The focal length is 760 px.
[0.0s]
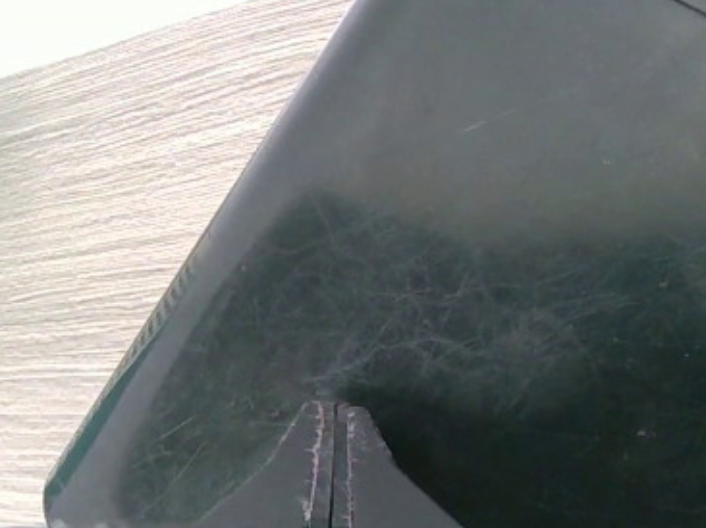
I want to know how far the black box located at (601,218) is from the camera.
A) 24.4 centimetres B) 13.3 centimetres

B) 13.3 centimetres

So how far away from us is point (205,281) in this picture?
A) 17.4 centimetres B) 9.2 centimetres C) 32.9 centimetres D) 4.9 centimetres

A) 17.4 centimetres

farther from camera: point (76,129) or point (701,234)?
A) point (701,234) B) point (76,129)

B) point (76,129)

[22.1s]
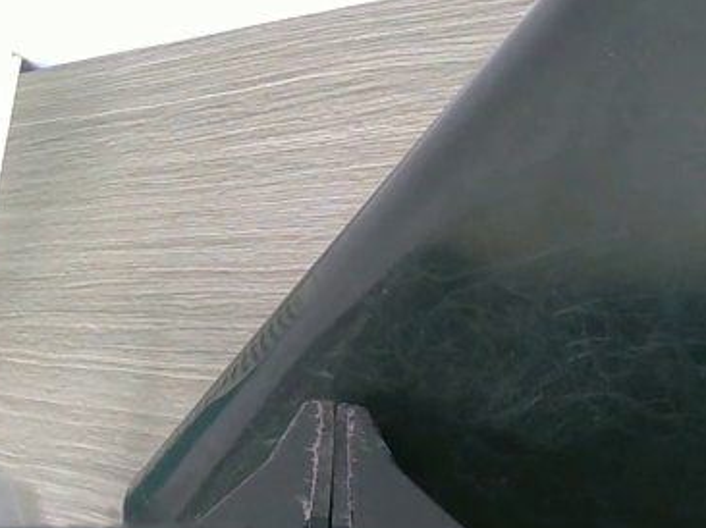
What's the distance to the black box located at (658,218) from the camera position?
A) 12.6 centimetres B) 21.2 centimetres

A) 12.6 centimetres

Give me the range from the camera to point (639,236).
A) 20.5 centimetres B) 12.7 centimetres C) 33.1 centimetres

B) 12.7 centimetres

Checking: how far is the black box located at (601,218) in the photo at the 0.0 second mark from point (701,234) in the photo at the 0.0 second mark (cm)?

1.6 centimetres.

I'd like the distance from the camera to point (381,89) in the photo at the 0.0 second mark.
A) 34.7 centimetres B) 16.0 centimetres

B) 16.0 centimetres

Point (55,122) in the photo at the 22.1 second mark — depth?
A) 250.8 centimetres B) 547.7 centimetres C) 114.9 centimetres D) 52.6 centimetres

D) 52.6 centimetres

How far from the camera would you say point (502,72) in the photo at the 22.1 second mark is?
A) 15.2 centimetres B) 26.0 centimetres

A) 15.2 centimetres

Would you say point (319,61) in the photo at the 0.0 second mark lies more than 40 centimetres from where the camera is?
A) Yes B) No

B) No

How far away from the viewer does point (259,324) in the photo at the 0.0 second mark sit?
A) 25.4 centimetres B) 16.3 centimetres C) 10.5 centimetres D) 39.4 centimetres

B) 16.3 centimetres

